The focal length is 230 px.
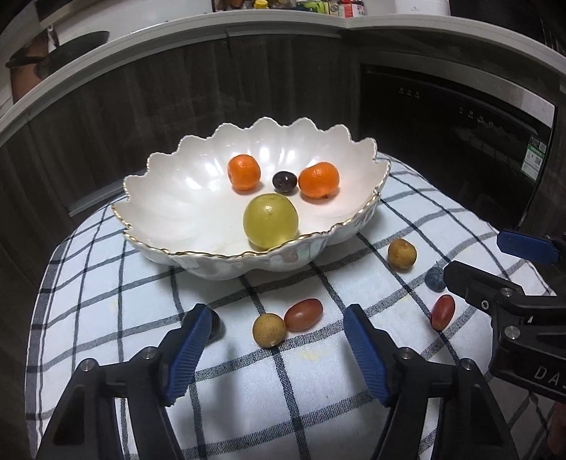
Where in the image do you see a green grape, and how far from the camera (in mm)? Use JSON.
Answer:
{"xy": [271, 220], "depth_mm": 184}

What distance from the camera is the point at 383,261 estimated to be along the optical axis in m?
0.193

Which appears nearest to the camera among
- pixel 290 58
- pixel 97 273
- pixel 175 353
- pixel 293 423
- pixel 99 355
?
pixel 175 353

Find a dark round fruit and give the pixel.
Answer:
(216, 326)

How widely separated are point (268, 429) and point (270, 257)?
106 mm

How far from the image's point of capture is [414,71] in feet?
1.389

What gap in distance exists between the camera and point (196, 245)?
215mm

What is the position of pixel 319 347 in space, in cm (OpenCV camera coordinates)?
(2.5, 7.8, 14.0)

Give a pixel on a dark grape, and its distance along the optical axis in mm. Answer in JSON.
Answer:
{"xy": [284, 181], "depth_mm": 262}

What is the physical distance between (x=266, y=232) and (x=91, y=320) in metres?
0.190

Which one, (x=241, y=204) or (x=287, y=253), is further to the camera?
(x=241, y=204)

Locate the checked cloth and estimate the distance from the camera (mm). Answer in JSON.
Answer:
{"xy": [279, 424], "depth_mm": 101}

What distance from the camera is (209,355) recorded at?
13.8 centimetres

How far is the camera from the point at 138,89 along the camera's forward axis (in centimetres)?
41.6

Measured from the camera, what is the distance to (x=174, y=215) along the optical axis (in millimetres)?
249

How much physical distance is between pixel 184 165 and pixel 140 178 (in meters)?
0.073

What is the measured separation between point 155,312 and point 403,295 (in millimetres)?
205

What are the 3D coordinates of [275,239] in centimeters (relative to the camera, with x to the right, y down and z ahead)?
(-0.6, 0.8, 18.9)

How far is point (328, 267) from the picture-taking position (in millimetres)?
194

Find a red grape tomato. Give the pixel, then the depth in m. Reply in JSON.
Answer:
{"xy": [303, 314], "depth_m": 0.149}

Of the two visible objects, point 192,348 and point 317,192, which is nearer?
point 192,348

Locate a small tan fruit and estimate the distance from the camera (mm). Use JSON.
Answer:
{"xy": [269, 330], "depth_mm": 136}

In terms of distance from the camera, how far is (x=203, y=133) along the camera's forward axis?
573 millimetres
